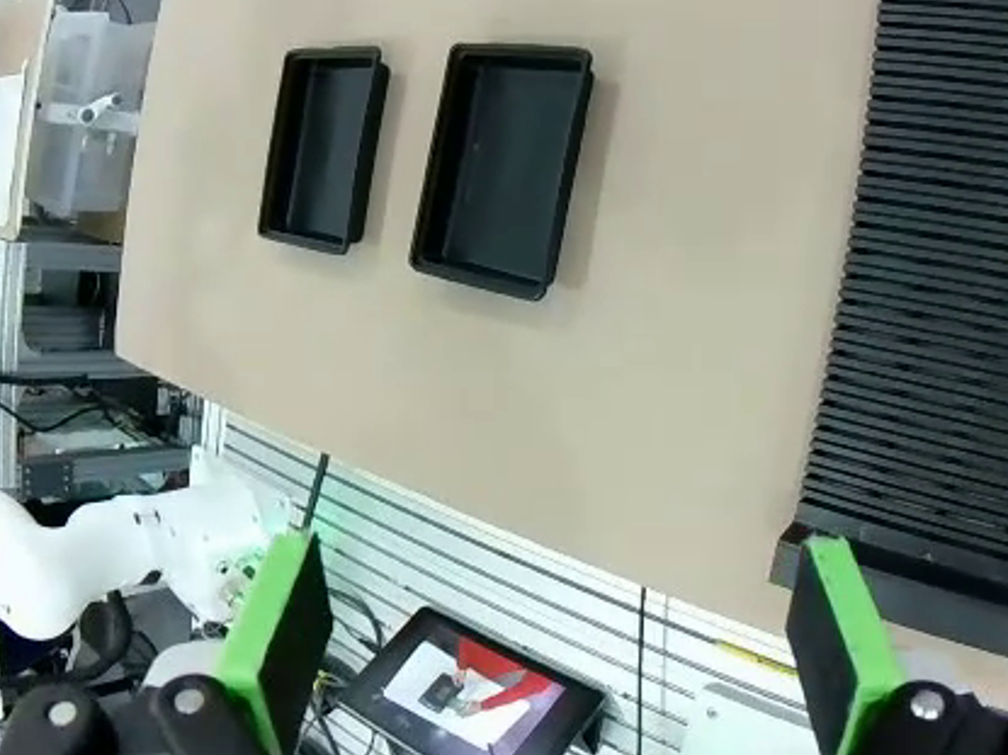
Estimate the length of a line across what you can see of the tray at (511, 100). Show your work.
True size ≈ 19.2 cm
Opposite edges: (478, 287), (524, 46)
Apparent size = sqrt((524 - 478)^2 + (287 - 46)^2) = 245 px
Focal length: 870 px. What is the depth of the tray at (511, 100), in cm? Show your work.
Depth = focal length * true size / apparent size = 870 * 19.2 / 245 = 68.2 cm
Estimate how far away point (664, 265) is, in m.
0.608
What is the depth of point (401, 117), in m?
0.761
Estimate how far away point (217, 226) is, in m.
0.933
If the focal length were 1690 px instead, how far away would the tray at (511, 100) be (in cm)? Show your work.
Depth = focal length * true size / apparent size = 1690 * 19.2 / 245 = 132.4 cm
